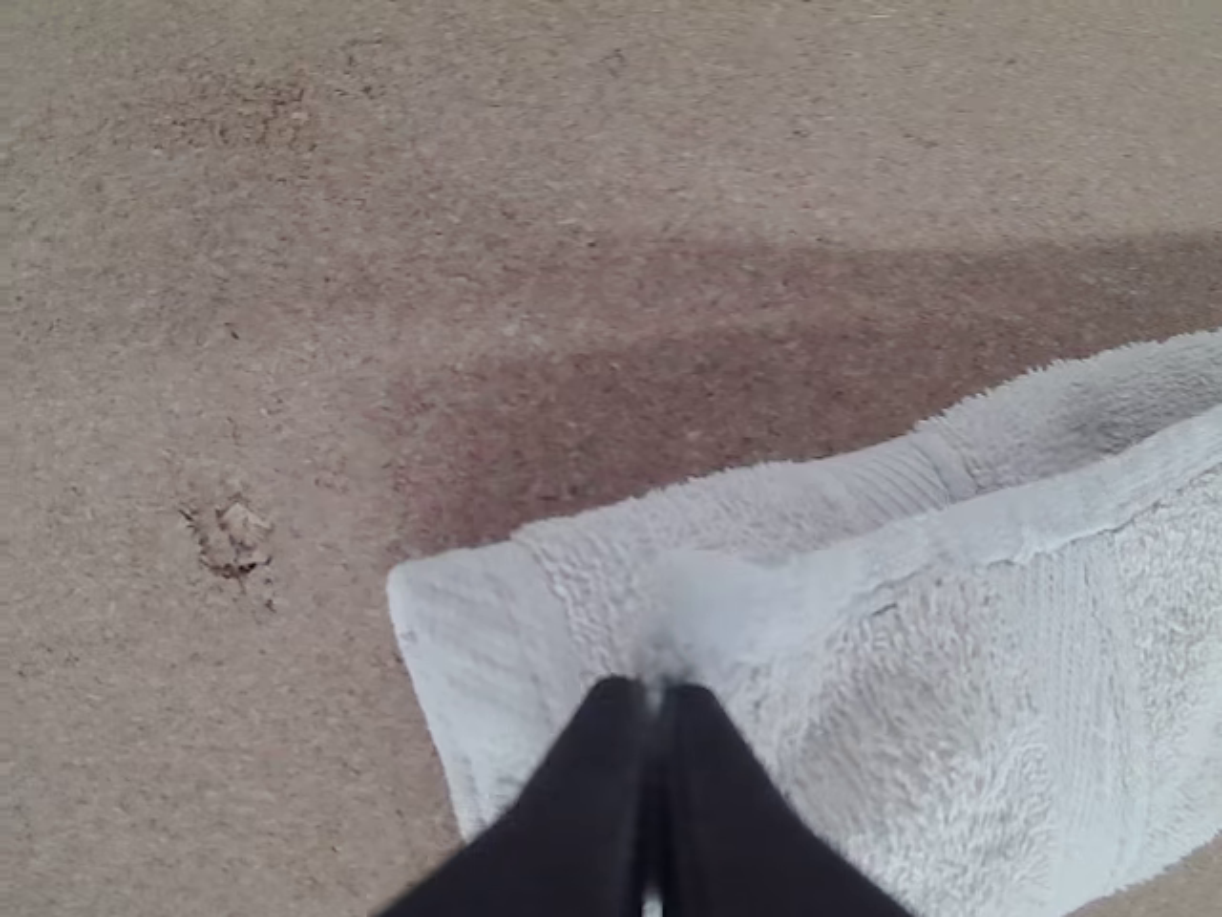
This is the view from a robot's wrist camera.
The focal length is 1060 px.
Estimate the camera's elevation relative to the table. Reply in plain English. The camera is at 162 mm.
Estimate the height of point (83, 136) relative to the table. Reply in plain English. Its height is 0 mm.
